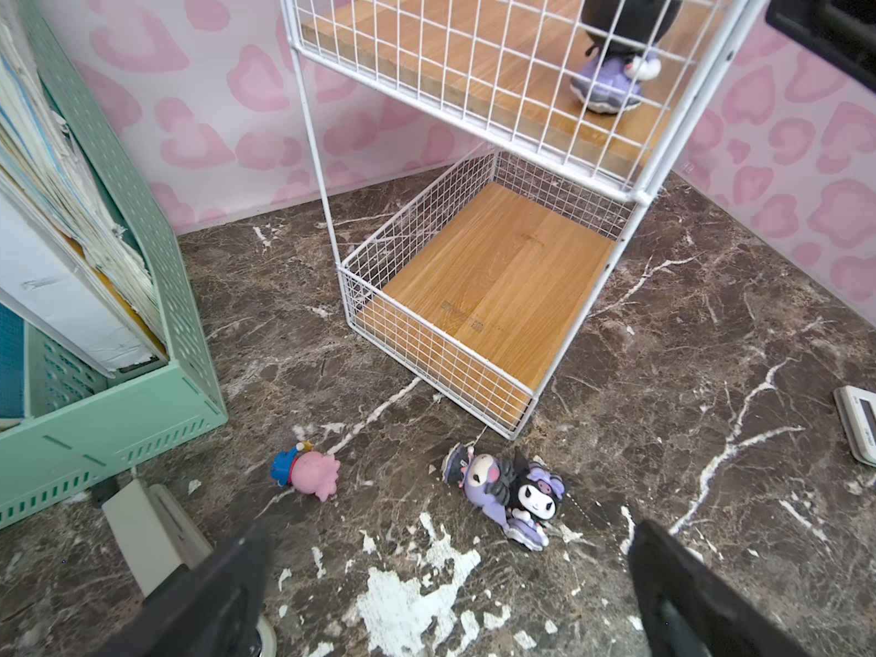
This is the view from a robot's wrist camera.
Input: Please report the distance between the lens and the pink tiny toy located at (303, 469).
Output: About 284 millimeters.
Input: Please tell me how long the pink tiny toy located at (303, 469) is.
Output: I'd guess 50 millimeters.
